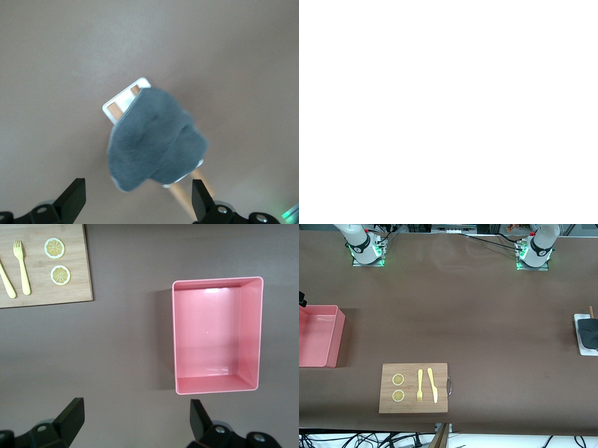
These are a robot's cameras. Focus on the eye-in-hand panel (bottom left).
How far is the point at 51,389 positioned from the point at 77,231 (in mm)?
524

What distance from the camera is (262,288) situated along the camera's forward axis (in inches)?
18.86

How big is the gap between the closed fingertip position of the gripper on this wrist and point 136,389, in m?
0.480

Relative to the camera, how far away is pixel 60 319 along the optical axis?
23.11 inches

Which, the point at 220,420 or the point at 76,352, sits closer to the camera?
the point at 76,352

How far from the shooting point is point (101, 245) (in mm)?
550

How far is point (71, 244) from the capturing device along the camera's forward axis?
0.541 metres

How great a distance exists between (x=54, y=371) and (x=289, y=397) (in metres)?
0.825

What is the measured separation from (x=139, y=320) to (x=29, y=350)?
386 millimetres

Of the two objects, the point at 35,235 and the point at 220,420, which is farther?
the point at 220,420

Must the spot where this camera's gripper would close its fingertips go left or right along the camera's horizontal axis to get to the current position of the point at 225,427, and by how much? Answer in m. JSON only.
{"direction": "right", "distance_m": 0.054}

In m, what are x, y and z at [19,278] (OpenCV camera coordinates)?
(-0.404, -0.181, 0.553)

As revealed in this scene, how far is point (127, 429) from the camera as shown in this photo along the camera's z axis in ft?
2.140

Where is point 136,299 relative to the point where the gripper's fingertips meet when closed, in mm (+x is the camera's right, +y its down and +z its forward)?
(-35, -179, 413)

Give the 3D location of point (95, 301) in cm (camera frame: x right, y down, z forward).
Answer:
(-17.5, -11.2, 57.8)

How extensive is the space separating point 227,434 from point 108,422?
0.634m

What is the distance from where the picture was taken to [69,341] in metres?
0.599

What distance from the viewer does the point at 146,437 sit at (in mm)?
658

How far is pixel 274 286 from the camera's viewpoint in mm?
569

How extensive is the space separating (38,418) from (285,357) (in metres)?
0.892

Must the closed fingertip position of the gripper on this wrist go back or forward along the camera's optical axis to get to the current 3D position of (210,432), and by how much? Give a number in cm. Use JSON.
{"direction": "back", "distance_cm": 6.1}

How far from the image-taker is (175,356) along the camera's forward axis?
1.671 feet

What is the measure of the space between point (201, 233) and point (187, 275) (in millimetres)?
128

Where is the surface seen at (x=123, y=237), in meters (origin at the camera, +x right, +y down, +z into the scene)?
(-0.082, -0.304, 0.546)

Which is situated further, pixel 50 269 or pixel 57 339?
pixel 57 339
